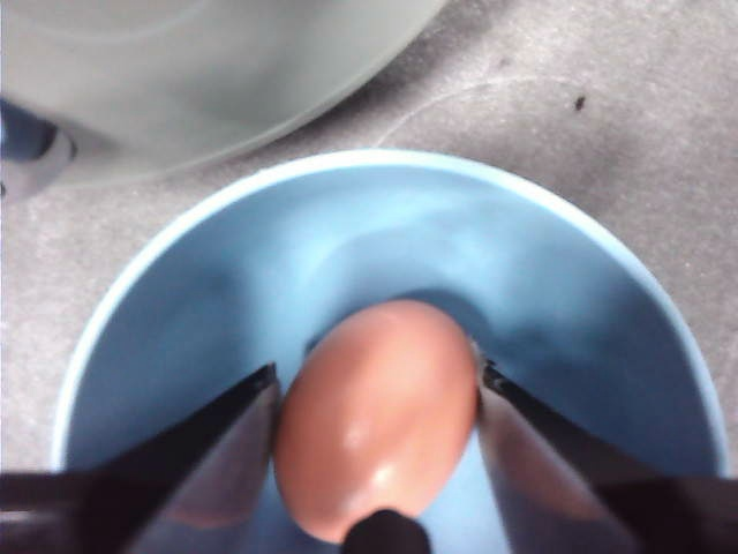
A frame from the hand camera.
For my depth test, please say which of the blue plate at [381, 242] and the brown egg at [375, 451] is the farther object. Return JSON.
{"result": "blue plate"}
what is distance between the blue plate at [381, 242] and the brown egg at [375, 451]
(Unit: inches) Round it. Return JSON.
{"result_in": 2}
How distant is the point at [549, 356] from the point at [256, 151]? (Unit: inches) Round it. Return JSON.
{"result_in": 4}
